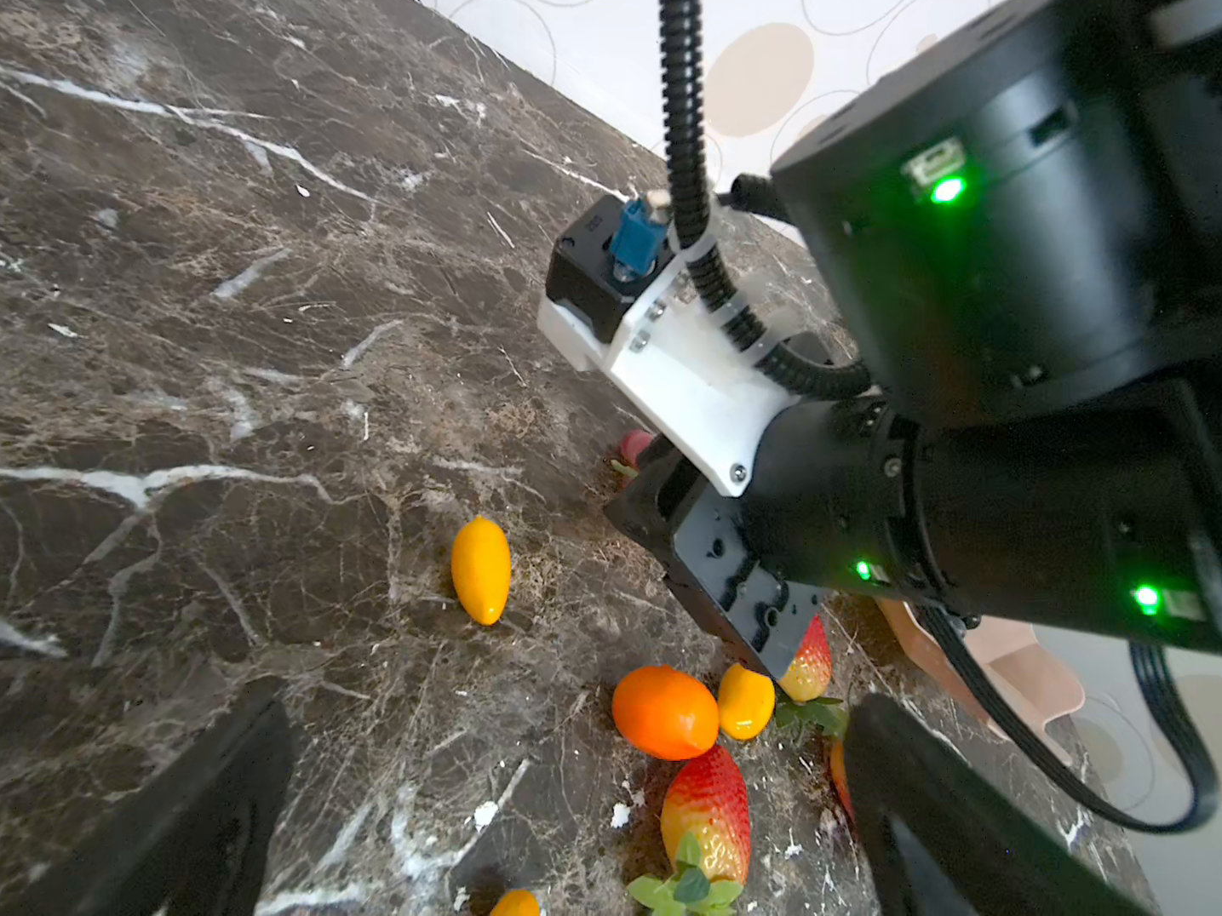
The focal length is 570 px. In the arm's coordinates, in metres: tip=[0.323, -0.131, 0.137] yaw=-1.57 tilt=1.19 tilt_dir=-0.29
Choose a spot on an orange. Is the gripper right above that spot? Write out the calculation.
Orange: pixel (665, 708)
Going straight down, the gripper lands at: (307, 792)
Gap right in the image ≈ 0.123 m
Gap up in the image ≈ 0.029 m
Image right, in the arm's axes = (cos(yaw), sin(yaw)) = (cos(-1.57), sin(-1.57)) = (0.001, -1.000)
Image up, in the arm's axes = (-sin(yaw), cos(yaw)) = (1.000, 0.001)
Move = gap right × image right + gap up × image up = 0.123 × (0.001, -1.000) + 0.029 × (1.000, 0.001) = (0.029, -0.123) m
Goal = tip + move = (0.323, -0.131) + (0.029, -0.123) = (0.352, -0.254) m
Distance to move = √(0.029² + (-0.123)²) = 0.126 m
Lined up (within 0.02 m)? 0.126 ≥ 0.02, so no
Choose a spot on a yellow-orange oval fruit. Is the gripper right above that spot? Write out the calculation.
Yellow-orange oval fruit: pixel (483, 545)
Going straight down, the gripper lands at: (307, 792)
Gap right in the image ≈ 0.041 m
Gap up in the image ≈ 0.078 m
Image right, in the arm's axes = (cos(yaw), sin(yaw)) = (cos(-1.57), sin(-1.57)) = (0.001, -1.000)
Image up, in the arm's axes = (-sin(yaw), cos(yaw)) = (1.000, 0.001)
Move = gap right × image right + gap up × image up = 0.041 × (0.001, -1.000) + 0.078 × (1.000, 0.001) = (0.078, -0.041) m
Goal = tip + move = (0.323, -0.131) + (0.078, -0.041) = (0.401, -0.172) m
Distance to move = √(0.078² + (-0.041)²) = 0.088 m
Lined up (within 0.02 m)? 0.088 ≥ 0.02, so no
